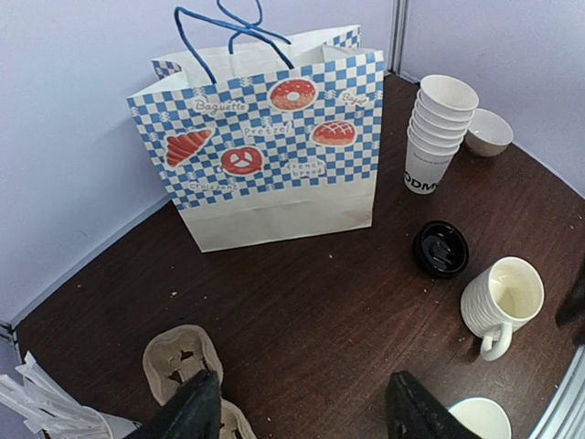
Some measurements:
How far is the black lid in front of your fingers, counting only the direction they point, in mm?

325 millimeters.

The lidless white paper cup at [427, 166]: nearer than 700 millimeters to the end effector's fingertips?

Yes.

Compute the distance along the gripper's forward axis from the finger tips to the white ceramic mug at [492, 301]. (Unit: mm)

194 millimeters.

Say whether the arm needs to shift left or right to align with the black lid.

Right.

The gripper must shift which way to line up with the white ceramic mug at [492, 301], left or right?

Right.

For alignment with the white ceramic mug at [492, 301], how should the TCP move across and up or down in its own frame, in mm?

Right 229 millimeters and down 125 millimeters.

